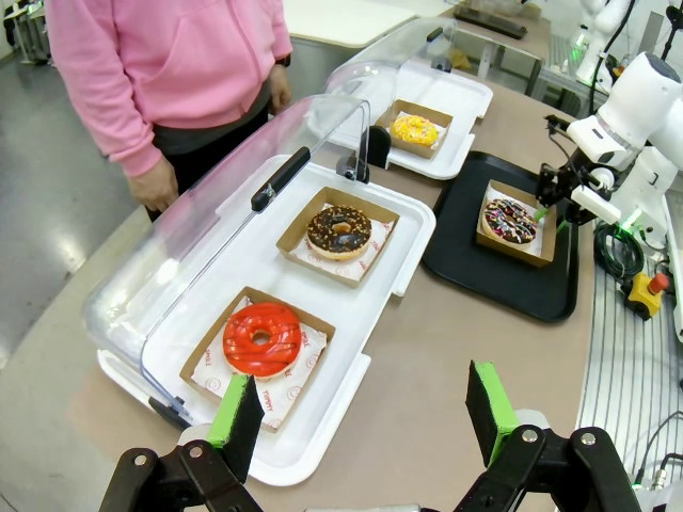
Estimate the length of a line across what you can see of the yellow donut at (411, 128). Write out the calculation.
Real span ≈ 9.0 cm
Edges: (391, 124), (436, 134)
Apparent span = √((436 - 391)² + (134 - 124)²) = 46 px
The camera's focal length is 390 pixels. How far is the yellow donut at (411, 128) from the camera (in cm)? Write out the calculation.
Distance from the camera = focal length · real span / apparent span = 390 · 9.0 / 46 = 76.3 cm
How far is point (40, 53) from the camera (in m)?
2.854
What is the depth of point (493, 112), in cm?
86.7
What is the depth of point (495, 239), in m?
0.560
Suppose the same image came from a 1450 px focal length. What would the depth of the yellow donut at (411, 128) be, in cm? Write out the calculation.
Distance from the camera = focal length · real span / apparent span = 1450 · 9.0 / 46 = 283.7 cm
